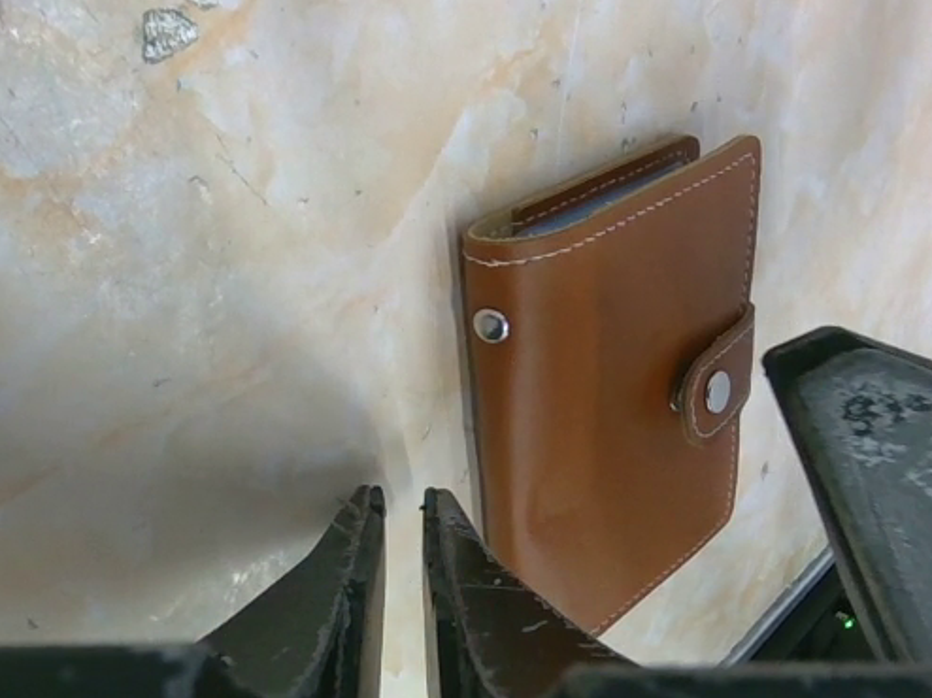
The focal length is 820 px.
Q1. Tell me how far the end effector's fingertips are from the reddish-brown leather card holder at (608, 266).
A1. 5.9 cm

